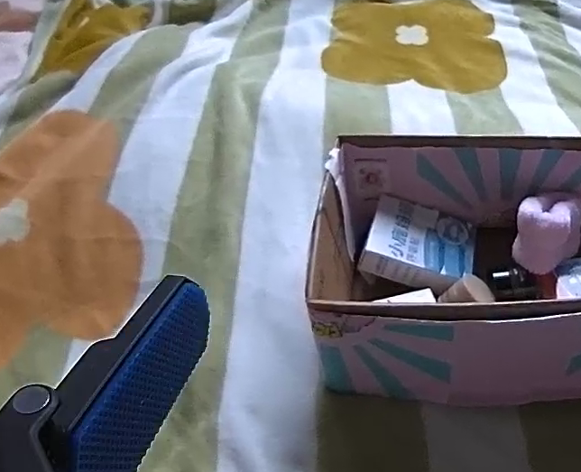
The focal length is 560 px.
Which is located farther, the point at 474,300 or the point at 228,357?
the point at 228,357

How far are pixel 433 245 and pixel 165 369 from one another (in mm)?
343

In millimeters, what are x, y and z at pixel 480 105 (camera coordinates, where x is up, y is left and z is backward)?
(146, -212, -586)

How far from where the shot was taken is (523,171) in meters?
0.414

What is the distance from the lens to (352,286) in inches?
17.25

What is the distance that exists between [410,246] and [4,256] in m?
0.348

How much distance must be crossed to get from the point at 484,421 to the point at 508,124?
1.082 ft

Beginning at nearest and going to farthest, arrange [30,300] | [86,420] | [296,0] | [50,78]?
[86,420]
[30,300]
[50,78]
[296,0]

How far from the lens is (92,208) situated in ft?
1.593

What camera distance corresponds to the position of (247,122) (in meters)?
0.561

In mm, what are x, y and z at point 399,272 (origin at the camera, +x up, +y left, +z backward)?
(-28, -81, -416)

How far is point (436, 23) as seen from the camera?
2.350ft

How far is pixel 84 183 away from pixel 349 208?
0.810 ft

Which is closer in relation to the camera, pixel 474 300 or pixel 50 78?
pixel 474 300

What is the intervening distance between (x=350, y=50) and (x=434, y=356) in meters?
0.493

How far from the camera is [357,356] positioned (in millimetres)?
341

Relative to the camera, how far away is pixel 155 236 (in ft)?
1.575

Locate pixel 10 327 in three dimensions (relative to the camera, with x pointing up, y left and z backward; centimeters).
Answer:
(-8.6, 24.1, -42.7)

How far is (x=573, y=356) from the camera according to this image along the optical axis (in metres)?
0.304

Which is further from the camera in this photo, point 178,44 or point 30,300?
point 178,44

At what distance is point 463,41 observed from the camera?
2.253 feet

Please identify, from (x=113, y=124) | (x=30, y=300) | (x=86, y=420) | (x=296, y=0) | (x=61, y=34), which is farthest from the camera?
(x=296, y=0)

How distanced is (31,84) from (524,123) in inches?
22.66
